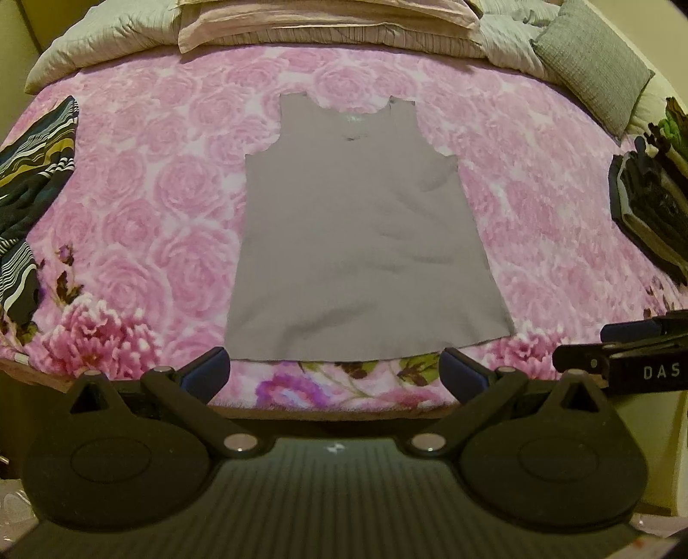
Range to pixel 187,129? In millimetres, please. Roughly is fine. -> 521
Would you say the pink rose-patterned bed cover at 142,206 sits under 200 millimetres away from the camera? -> No.
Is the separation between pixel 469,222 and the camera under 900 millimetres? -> Yes.
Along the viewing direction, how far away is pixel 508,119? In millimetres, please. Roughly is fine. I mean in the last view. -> 611
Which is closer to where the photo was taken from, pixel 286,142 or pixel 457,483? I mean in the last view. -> pixel 457,483
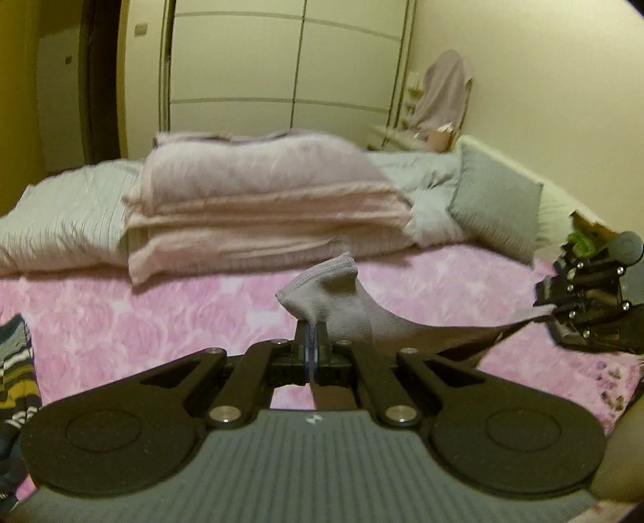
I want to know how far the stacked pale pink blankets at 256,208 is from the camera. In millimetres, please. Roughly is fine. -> 677
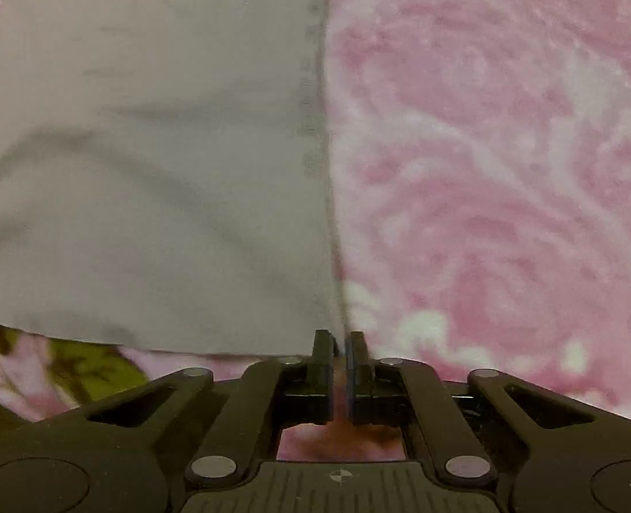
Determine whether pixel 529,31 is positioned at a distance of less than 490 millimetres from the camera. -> Yes.
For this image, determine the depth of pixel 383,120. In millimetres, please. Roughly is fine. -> 206
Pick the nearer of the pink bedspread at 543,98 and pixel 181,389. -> pixel 181,389
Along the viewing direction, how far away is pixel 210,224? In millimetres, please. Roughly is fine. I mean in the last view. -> 209
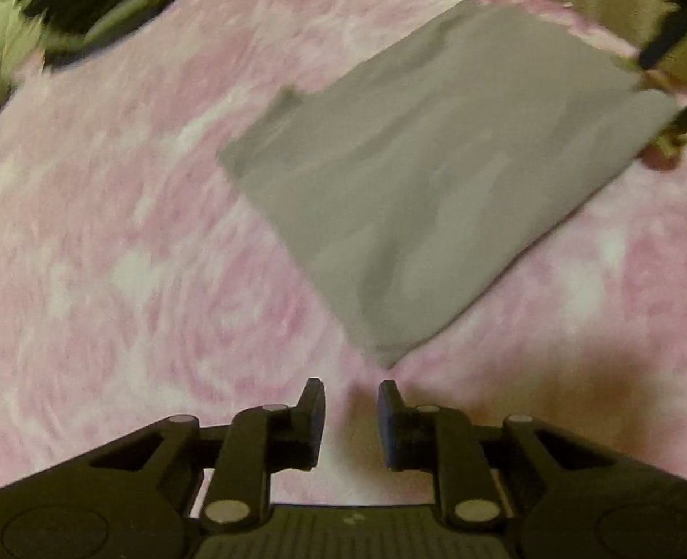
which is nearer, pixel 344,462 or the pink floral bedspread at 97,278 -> pixel 344,462
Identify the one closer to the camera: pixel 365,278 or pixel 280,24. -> pixel 365,278
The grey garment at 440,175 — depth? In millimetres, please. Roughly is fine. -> 228
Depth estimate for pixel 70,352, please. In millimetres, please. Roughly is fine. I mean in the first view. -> 350
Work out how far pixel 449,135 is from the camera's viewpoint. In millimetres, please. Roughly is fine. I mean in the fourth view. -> 236
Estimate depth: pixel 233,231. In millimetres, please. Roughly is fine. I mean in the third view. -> 205
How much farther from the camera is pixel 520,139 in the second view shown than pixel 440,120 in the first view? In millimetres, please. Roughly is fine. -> 524
